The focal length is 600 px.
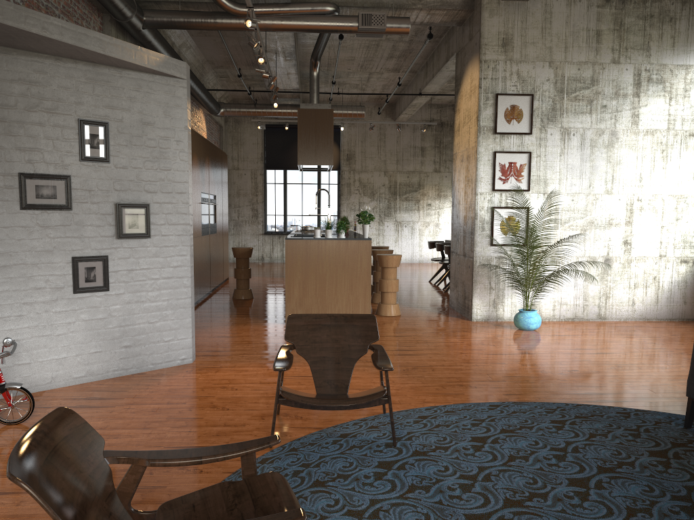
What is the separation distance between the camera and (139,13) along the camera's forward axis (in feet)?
27.2

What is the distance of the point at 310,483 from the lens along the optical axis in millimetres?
3561

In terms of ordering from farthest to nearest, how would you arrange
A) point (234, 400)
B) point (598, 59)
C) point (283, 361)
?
1. point (598, 59)
2. point (234, 400)
3. point (283, 361)

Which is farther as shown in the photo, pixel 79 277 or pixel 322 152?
pixel 322 152

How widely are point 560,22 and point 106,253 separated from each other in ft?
23.3

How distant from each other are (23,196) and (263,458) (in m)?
3.15

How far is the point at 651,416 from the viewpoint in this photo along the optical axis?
483 cm

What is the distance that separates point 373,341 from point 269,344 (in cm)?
289

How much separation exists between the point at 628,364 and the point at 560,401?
179 cm

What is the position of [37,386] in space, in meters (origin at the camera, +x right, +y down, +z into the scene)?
(-2.76, 0.96, 5.35)

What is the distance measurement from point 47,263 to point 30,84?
5.03ft

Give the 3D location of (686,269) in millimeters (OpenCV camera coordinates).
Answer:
(5228, -147, 9240)

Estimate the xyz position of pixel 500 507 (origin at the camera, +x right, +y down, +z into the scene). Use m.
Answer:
(0.84, 1.25, 3.29)

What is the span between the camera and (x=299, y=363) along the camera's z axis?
644 centimetres

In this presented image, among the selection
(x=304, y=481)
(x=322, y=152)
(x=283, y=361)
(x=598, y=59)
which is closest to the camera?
(x=304, y=481)

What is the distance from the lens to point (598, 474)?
12.2 feet

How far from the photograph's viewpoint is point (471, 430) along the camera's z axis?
14.7 ft

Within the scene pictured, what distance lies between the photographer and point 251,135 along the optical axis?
19501mm

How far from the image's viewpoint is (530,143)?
29.2ft

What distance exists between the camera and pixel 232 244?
1984 cm

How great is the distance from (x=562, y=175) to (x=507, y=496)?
6629 millimetres

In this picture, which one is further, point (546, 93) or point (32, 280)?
point (546, 93)

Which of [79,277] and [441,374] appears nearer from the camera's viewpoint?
[79,277]
